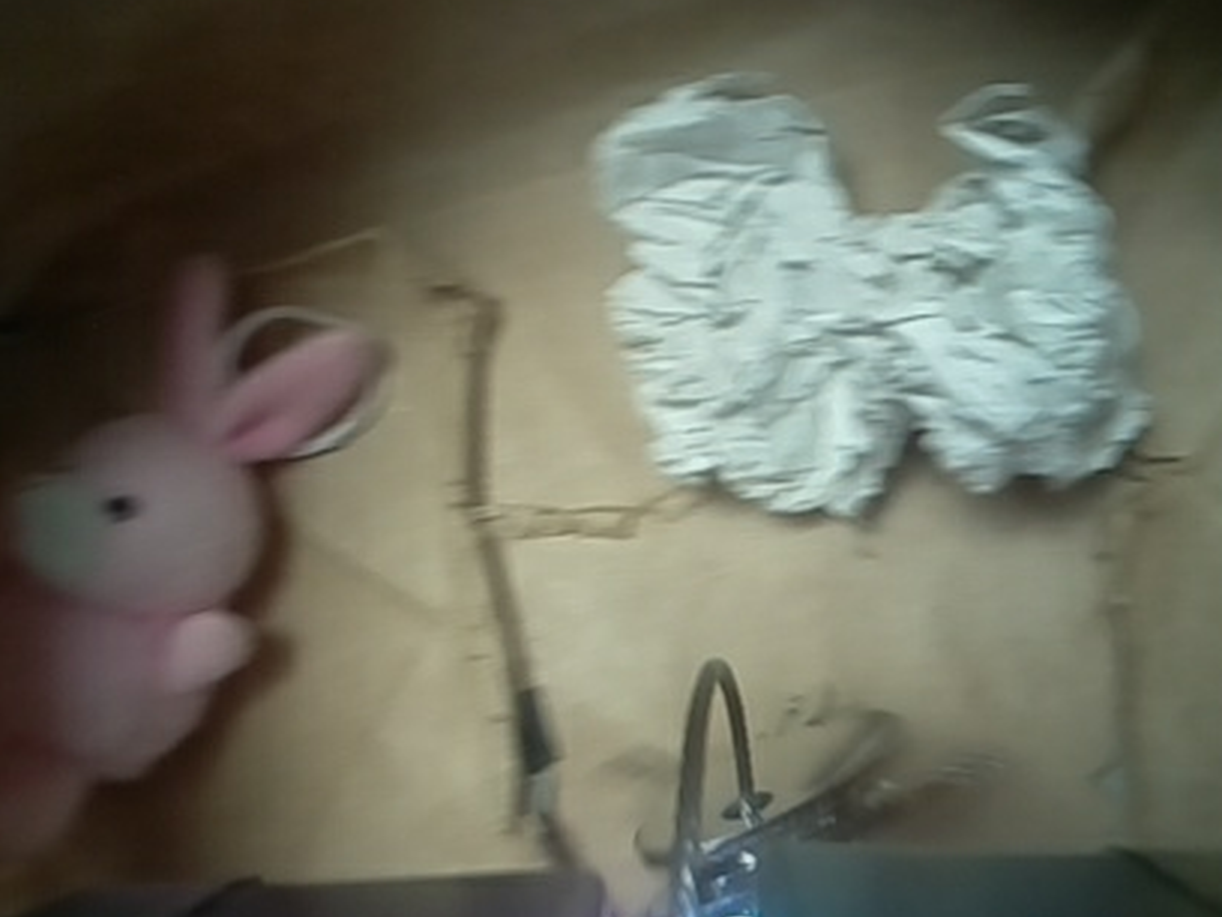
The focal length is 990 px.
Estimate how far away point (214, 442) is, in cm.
17.0
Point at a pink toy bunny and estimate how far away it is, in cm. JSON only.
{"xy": [97, 648], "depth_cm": 16.1}
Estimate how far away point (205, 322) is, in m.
0.170
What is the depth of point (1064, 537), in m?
0.162
